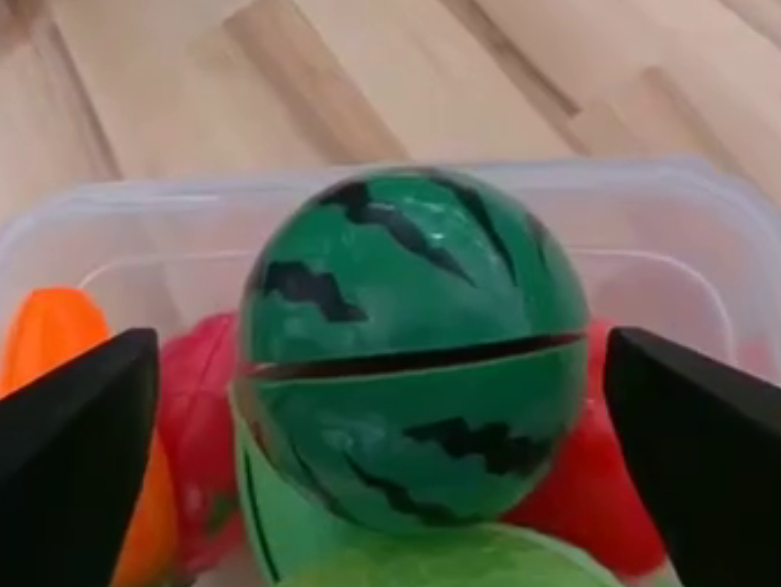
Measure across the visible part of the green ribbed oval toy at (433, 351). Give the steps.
True size ≈ 4.9 cm
Endpoints: (240, 345), (584, 357)
Apparent size = √((584 − 240)² + (357 − 345)²) = 344 px
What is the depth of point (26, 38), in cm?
34.6
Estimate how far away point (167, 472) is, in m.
0.155
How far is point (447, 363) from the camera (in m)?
0.095
